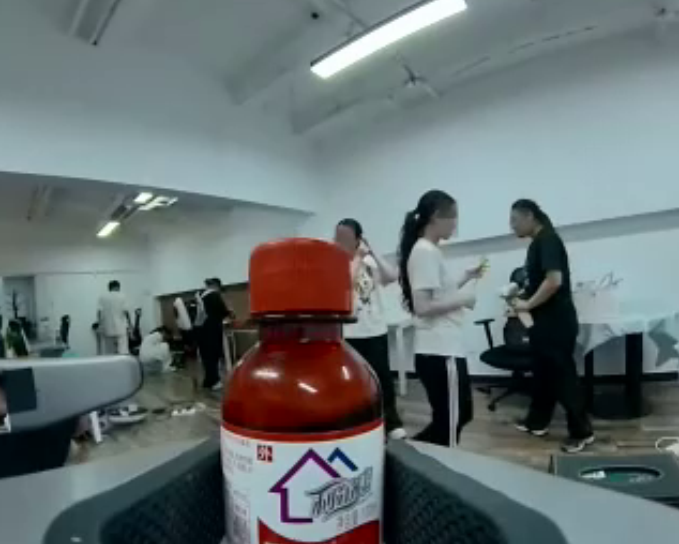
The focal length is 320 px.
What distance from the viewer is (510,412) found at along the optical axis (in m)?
2.55

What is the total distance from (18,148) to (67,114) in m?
0.51

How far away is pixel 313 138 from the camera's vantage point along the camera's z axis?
14.567ft

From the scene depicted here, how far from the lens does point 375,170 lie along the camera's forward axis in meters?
4.09

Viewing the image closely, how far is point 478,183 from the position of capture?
3.40 m

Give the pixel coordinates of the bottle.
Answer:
(305, 450)

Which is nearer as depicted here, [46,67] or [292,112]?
[46,67]

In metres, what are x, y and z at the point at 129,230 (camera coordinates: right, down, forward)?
(-4.843, -1.017, 6.624)

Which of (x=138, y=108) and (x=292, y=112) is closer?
(x=138, y=108)

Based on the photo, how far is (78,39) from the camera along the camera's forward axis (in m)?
2.02

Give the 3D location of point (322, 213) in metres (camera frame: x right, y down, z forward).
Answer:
(-0.231, -0.822, 4.482)

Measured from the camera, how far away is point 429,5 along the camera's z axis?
190.9 cm

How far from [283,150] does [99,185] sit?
2.33 metres

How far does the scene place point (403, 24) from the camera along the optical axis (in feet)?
6.87

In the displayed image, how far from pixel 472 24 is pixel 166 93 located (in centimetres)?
307.5

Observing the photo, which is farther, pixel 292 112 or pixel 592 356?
pixel 292 112

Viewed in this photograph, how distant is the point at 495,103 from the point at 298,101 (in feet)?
7.59

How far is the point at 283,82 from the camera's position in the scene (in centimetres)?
345.5
